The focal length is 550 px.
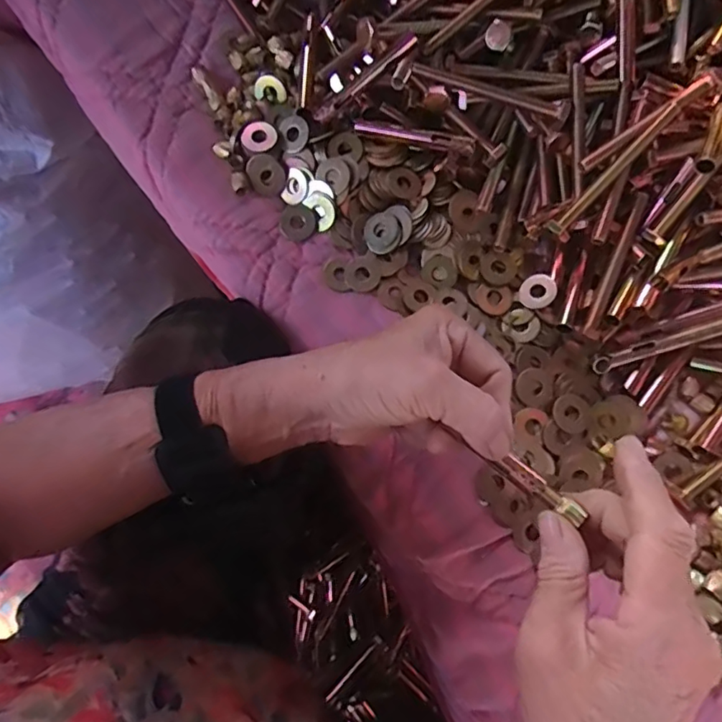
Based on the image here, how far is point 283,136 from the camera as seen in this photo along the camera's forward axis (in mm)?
382

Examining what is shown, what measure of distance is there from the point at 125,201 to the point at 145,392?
1.416 feet

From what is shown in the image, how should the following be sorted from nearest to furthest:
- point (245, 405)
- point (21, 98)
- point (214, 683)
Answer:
point (245, 405) → point (214, 683) → point (21, 98)

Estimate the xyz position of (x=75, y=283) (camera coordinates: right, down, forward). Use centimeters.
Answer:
(-34.2, -9.3, 65.6)

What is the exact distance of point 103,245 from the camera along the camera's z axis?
653 mm

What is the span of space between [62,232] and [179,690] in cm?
50.7

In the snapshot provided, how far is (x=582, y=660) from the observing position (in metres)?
0.21

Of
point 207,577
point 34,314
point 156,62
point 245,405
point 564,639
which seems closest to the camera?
point 564,639

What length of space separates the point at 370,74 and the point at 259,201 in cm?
11.3

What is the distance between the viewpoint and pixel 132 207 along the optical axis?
2.105ft

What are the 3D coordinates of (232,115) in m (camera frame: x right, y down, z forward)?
(-0.092, -0.176, 0.392)

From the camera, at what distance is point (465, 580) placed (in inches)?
13.10

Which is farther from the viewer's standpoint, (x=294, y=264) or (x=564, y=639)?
(x=294, y=264)

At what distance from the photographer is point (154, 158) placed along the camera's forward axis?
391 millimetres

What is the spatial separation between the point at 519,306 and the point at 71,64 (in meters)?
0.38

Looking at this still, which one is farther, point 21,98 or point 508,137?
point 21,98

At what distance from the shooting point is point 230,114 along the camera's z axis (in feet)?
1.29

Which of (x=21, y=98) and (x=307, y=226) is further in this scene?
(x=21, y=98)

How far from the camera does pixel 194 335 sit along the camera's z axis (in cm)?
31.8

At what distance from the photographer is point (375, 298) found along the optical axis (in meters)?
0.37

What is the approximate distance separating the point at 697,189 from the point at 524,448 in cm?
19.8

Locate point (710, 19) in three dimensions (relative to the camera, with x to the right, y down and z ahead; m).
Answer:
(0.242, -0.236, 0.379)

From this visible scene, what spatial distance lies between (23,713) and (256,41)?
0.42 meters
